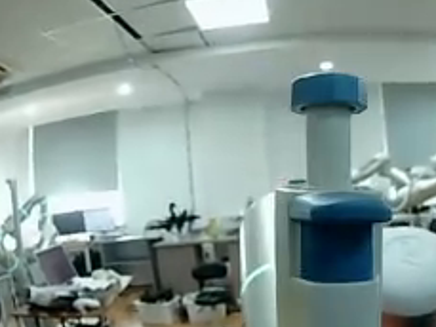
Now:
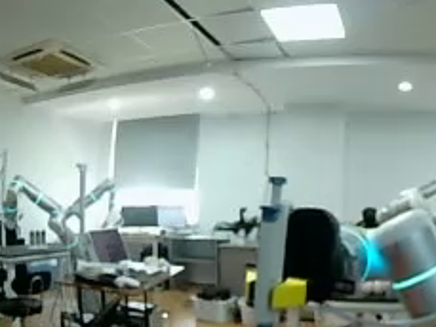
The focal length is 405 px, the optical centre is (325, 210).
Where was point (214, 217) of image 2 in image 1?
[144, 216]
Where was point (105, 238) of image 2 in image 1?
[51, 258]
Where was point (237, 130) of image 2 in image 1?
[155, 124]
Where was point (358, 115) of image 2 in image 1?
[278, 97]
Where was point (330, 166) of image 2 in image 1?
[253, 151]
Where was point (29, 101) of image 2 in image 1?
out of view
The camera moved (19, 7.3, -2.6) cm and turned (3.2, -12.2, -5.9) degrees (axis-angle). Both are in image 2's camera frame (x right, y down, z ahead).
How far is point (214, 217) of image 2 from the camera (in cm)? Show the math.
In image 1: (144, 216)
Lens distortion: too large to triangulate
Estimated depth ≈ 543.0 cm
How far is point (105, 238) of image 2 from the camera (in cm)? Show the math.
In image 1: (51, 258)
Lens distortion: too large to triangulate
Estimated depth ≈ 212.8 cm
